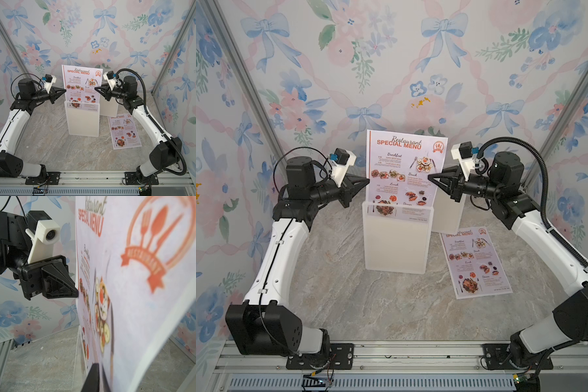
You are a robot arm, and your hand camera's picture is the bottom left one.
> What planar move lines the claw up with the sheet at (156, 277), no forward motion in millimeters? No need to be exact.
right 16 mm, then up 70 mm
